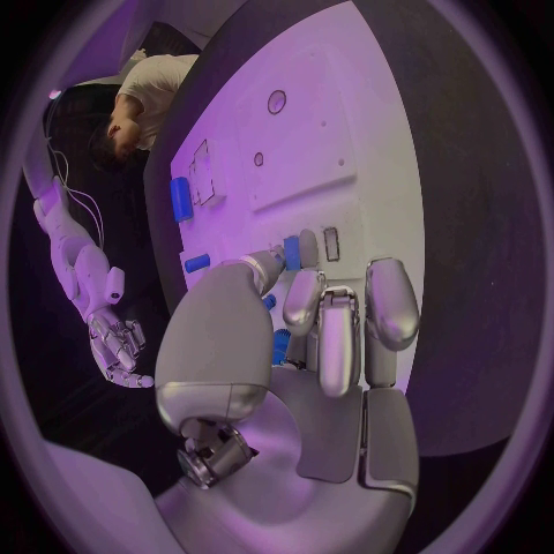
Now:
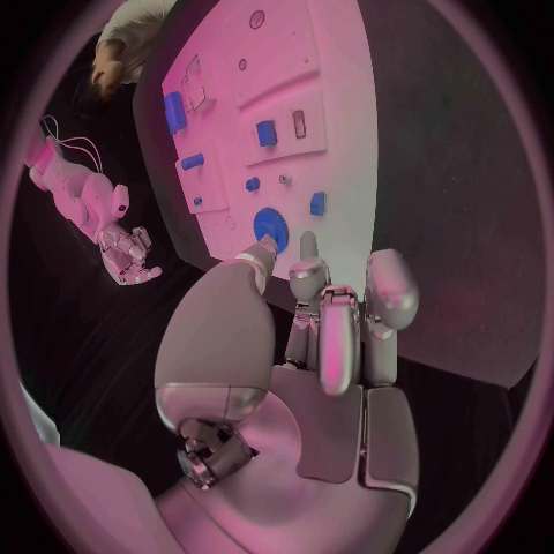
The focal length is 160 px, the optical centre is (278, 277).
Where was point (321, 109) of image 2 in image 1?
[359, 226]
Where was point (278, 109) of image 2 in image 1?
[305, 222]
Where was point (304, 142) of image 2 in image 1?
[337, 267]
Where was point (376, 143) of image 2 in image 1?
[421, 265]
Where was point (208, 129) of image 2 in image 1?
[216, 230]
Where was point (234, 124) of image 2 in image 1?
[248, 230]
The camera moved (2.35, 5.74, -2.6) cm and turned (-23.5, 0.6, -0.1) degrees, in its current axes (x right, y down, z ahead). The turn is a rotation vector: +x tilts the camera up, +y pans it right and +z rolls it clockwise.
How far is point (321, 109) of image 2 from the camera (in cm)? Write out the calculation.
Match in image 1: (359, 226)
Lens distortion: too large to triangulate
Depth ≈ 12.4 cm
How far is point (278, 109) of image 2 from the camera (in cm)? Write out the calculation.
Match in image 1: (305, 222)
Lens distortion: too large to triangulate
Depth ≈ 14.3 cm
